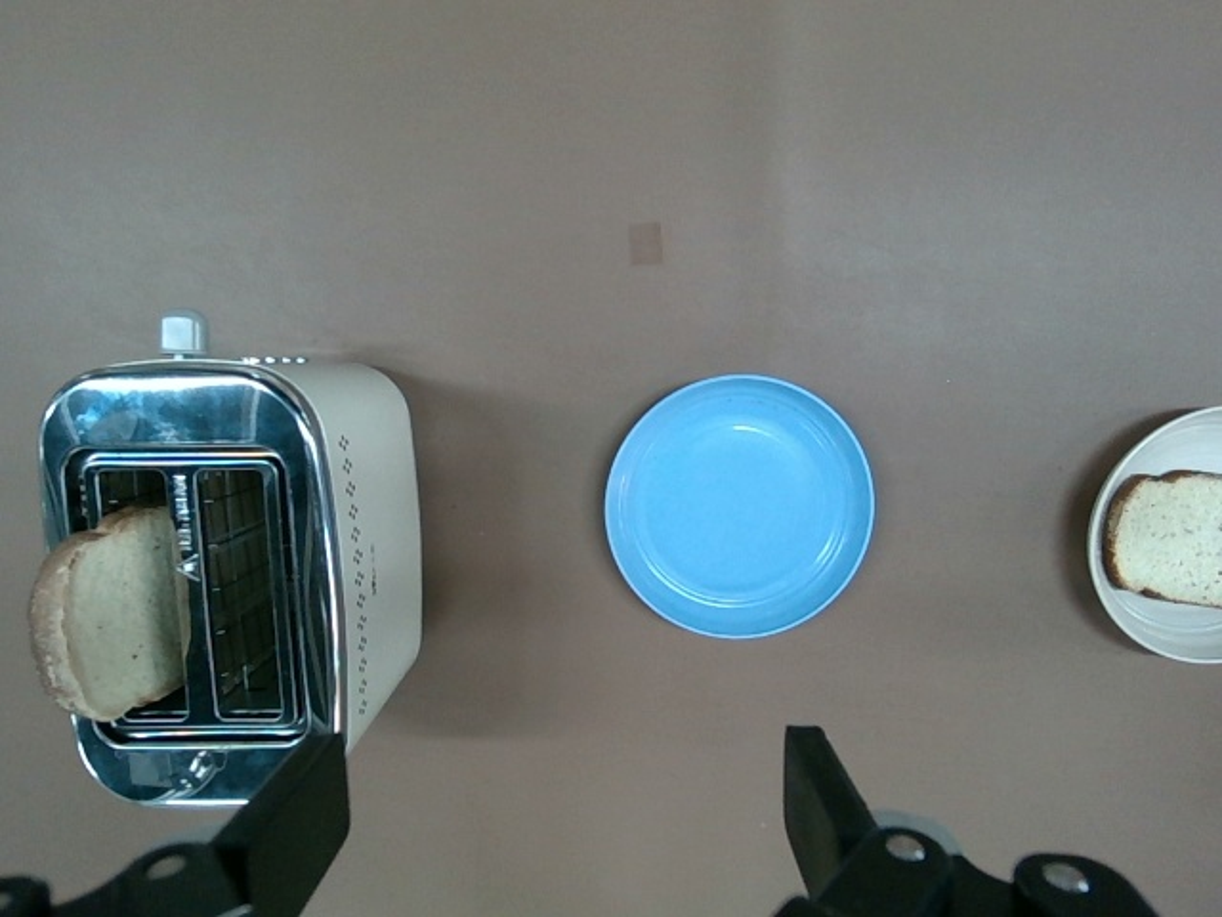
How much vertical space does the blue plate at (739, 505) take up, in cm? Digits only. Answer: 1.9
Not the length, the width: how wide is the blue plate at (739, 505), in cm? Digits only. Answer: 19.7
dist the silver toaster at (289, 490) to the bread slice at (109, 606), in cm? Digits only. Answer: 10.5
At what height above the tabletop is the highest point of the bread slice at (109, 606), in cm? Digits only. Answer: 22.8
